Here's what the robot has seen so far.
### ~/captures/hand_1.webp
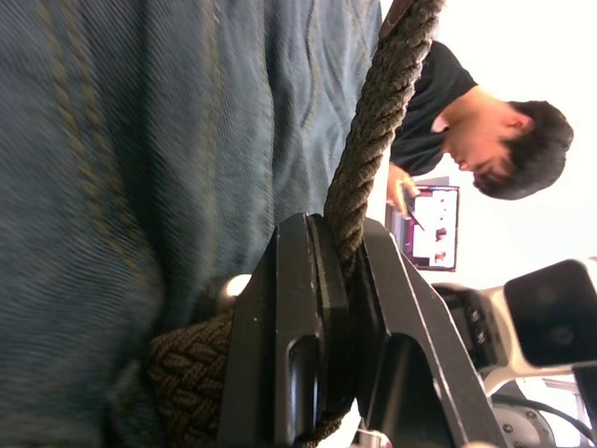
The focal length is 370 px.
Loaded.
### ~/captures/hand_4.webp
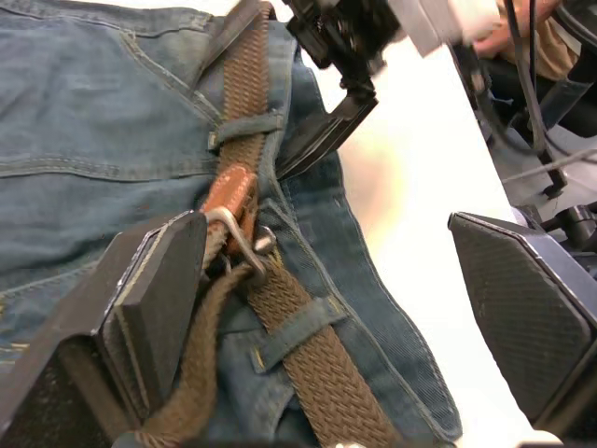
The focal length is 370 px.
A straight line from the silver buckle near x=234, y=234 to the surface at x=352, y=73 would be 11.3cm long.
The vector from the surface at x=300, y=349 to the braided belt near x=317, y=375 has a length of 1.3cm.
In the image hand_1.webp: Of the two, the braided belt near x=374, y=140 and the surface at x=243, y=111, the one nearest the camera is the braided belt near x=374, y=140.
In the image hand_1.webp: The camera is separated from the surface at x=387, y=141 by 7.1cm.
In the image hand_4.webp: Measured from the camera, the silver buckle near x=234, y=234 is 17.5cm away.
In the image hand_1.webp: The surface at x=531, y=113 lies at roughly 87.9cm from the camera.
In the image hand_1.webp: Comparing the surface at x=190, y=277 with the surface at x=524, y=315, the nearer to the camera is the surface at x=190, y=277.
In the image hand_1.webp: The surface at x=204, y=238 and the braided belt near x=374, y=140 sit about 5.4cm from each other.
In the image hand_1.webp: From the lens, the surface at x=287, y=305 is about 6.0cm away.
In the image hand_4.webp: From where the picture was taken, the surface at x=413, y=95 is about 34.4cm away.
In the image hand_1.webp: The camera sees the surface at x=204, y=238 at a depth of 10.1cm.
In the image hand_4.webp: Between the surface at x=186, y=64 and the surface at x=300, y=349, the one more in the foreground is the surface at x=300, y=349.
